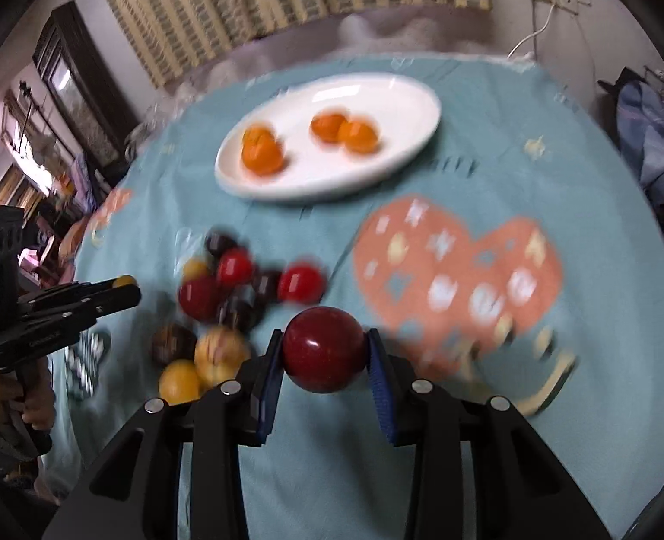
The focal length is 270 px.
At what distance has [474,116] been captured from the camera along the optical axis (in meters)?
0.224

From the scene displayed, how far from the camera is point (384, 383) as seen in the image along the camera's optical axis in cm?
7.9

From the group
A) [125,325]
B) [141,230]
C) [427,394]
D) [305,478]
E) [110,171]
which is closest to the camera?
[427,394]

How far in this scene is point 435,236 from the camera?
173mm

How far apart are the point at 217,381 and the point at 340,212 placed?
0.155 metres

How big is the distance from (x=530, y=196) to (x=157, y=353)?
312 millimetres

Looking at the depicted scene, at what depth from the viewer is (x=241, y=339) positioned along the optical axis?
0.517 feet

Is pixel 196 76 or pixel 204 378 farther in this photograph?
pixel 196 76

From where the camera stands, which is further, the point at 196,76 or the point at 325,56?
the point at 196,76

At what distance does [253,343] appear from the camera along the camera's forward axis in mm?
171

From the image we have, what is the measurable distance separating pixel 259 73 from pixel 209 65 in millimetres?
261

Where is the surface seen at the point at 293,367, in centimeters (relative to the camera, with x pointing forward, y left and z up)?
(10.2, 1.5, -4.0)

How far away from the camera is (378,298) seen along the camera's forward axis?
16.3 centimetres

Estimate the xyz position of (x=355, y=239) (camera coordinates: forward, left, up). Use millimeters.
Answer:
(192, -17, 22)

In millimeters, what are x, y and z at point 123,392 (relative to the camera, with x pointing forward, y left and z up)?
(175, 199, -117)

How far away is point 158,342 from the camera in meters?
0.166

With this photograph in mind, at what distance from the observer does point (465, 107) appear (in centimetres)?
23.8

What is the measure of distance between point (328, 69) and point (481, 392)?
550 millimetres

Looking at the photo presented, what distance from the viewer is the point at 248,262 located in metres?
0.193

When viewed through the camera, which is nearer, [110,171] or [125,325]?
[125,325]

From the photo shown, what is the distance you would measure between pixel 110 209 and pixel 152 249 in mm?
267

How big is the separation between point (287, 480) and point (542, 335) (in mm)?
172

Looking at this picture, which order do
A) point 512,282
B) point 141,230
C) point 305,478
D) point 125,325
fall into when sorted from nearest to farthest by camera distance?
1. point 305,478
2. point 512,282
3. point 125,325
4. point 141,230
